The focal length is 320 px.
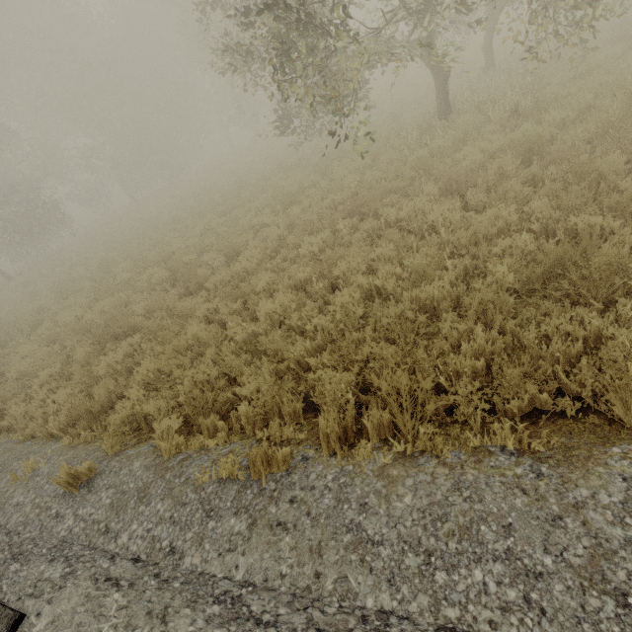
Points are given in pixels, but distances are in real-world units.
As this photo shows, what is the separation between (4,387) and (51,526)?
6050 mm

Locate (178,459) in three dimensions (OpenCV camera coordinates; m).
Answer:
(-1.66, 1.73, 3.81)

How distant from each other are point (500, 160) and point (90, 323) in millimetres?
10922

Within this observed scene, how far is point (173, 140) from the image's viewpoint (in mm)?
31375

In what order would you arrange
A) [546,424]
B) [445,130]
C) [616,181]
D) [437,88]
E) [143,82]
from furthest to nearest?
[143,82]
[437,88]
[445,130]
[616,181]
[546,424]

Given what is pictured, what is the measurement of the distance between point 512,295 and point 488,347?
48.9 inches

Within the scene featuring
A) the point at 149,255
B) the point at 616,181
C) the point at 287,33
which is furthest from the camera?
the point at 149,255

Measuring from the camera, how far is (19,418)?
661cm

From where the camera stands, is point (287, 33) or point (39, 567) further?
point (287, 33)

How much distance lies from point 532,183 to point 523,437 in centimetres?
564

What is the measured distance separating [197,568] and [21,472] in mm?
4040

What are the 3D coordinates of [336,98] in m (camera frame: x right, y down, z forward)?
(0.42, -4.54, 6.59)

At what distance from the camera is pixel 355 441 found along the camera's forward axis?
10.6 ft

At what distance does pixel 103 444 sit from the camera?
4328 mm

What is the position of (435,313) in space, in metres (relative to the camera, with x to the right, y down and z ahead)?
(1.75, -0.04, 4.61)

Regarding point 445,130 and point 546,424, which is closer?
point 546,424

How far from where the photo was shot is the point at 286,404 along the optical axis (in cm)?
407

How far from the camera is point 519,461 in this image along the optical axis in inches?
97.7

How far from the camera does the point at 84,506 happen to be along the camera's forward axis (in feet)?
12.2

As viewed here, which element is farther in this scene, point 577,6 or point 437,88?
point 437,88

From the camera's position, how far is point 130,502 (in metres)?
3.50

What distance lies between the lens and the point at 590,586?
1.77 metres
